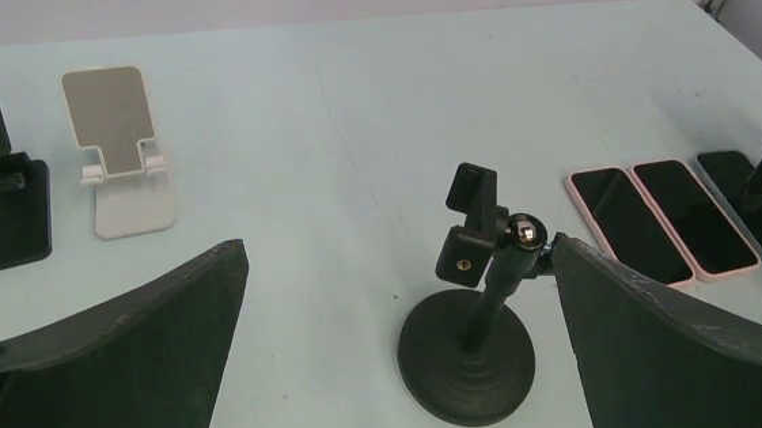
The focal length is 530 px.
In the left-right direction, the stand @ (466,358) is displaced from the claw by 49 millimeters right.
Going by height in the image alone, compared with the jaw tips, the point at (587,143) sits higher.
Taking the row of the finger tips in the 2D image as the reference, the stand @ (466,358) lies below it.
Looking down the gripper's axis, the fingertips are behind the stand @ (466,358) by 75 millimeters.
